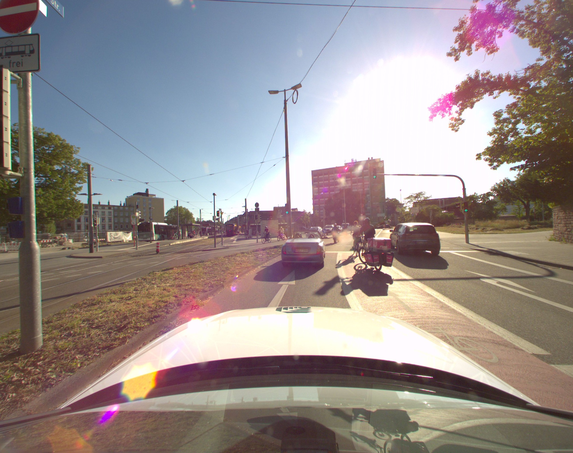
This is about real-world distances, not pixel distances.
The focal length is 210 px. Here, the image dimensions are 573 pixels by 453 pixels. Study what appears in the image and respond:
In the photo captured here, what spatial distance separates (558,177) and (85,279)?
73.9ft

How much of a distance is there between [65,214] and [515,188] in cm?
5940

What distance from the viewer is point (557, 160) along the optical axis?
464 inches

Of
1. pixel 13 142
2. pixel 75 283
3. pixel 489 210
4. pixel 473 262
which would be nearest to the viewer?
pixel 13 142

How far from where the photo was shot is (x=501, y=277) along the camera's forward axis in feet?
20.1

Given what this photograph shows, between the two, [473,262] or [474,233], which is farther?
[474,233]

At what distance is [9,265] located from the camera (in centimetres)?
1260

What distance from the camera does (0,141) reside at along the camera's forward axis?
236 cm

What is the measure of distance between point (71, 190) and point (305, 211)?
47211 mm

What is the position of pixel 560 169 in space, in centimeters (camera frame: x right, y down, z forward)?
(1539, -312, 1223)

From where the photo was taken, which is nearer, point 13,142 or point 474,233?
point 13,142

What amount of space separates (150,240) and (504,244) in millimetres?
40809

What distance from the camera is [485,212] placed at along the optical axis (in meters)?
69.4

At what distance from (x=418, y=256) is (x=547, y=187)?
945cm

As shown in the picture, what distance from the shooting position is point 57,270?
32.7 ft

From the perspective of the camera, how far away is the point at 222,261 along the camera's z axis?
881 centimetres

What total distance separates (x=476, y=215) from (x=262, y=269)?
87.6m

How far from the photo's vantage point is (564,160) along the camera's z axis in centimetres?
1163

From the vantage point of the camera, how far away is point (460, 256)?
401 inches

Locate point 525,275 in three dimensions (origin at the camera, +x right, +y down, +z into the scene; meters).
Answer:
(6.97, 1.46, 6.37)

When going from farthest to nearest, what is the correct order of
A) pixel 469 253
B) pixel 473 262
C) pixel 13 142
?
1. pixel 469 253
2. pixel 473 262
3. pixel 13 142

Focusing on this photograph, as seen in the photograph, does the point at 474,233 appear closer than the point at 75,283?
No

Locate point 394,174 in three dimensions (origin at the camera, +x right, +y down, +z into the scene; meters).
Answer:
(8.11, -3.87, 16.72)
